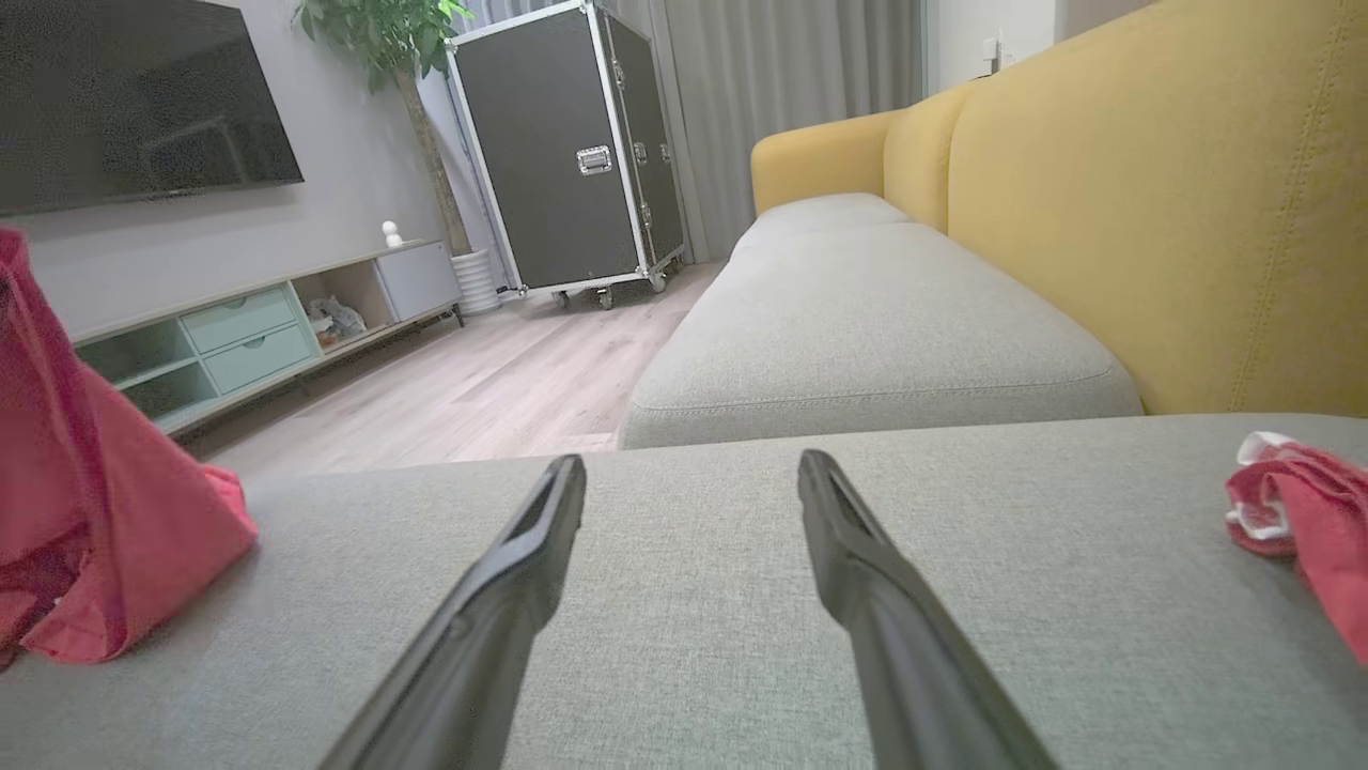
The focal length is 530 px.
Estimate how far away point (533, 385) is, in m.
1.826
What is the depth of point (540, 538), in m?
0.086
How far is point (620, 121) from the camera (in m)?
2.367
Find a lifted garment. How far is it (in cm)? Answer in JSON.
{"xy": [97, 503], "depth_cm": 28.6}
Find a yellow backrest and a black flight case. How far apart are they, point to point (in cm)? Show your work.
Yellow backrest: at (1165, 202), depth ≈ 48.8 cm
Black flight case: at (566, 150), depth ≈ 240.9 cm
Gap across the image ≈ 146.1 cm
Depth gap = 240.9 − 48.8 = 192.1 cm
Distance = √(gap across the image² + depth gap²) = √(146.1² + 192.1²) = 241.3 cm
